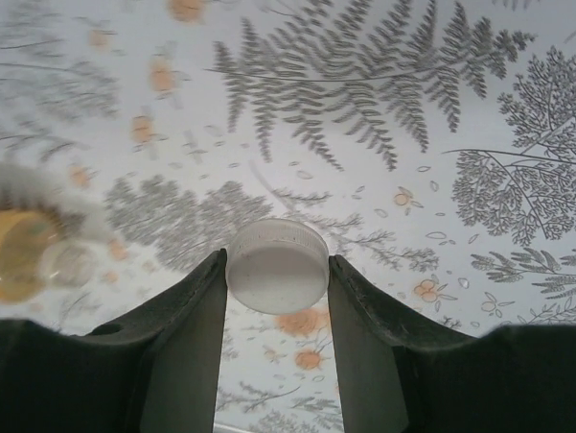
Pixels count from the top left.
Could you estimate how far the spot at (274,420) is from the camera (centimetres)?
32.8
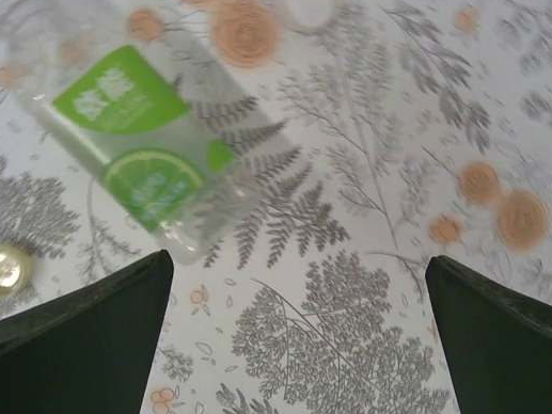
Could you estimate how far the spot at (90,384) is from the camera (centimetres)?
9.7
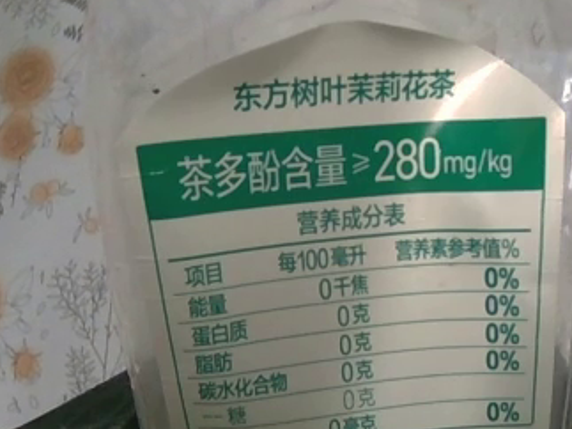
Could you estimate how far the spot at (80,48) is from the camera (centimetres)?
46.4
